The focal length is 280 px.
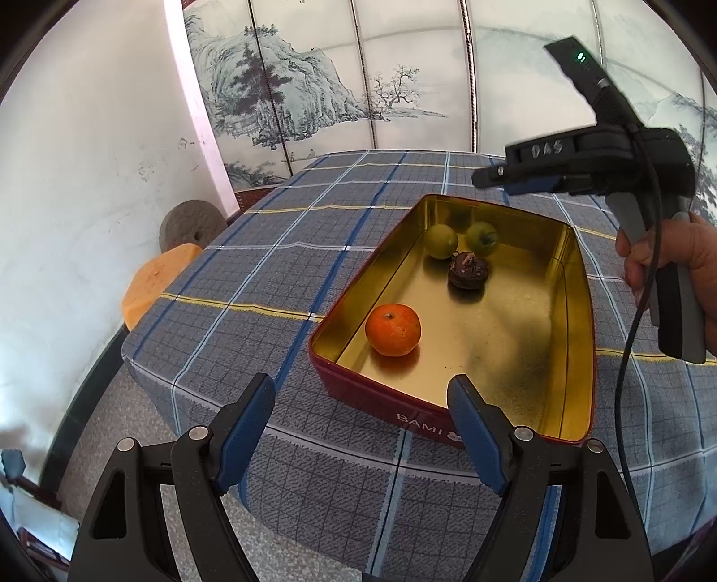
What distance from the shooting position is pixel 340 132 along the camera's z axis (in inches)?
44.43

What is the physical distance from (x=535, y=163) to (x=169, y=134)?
5.845 ft

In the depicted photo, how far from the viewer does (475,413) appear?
0.267 feet

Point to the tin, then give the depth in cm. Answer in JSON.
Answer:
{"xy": [578, 313], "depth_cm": 17.0}

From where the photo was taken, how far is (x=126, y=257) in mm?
1057

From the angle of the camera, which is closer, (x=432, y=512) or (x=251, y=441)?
(x=251, y=441)

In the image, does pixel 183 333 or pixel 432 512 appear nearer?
pixel 432 512

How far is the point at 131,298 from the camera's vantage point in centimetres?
63.5

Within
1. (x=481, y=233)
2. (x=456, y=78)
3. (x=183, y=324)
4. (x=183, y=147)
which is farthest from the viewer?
(x=183, y=147)

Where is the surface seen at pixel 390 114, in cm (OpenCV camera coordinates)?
(12.8, -79.9, 96.3)

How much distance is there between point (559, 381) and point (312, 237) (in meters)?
0.318

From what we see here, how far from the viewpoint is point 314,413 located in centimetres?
18.3

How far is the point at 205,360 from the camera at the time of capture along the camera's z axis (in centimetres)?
23.0

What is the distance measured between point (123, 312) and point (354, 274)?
2.590 ft

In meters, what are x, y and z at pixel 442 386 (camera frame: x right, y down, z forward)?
(0.059, 0.059, 0.184)

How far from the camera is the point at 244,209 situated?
1.667m

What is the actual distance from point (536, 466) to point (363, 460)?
12.5 centimetres

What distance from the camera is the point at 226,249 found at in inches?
14.83
